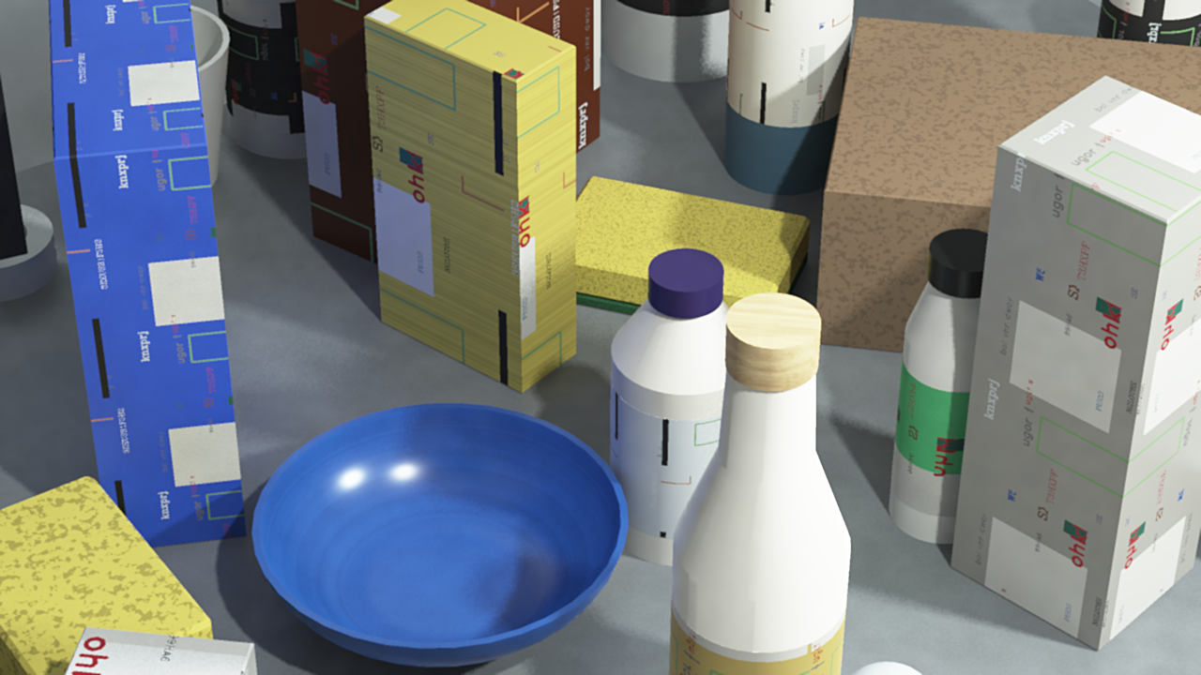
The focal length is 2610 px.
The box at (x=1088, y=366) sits 97.4 cm from the camera.
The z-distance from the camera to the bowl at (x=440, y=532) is 109.1 cm.
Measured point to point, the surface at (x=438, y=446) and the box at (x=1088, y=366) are 28.6 cm apart.
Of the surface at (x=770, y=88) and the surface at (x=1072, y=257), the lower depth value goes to the surface at (x=1072, y=257).
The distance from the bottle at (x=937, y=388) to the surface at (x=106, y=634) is 34.1 cm.
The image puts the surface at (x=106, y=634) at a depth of 94.3 cm.
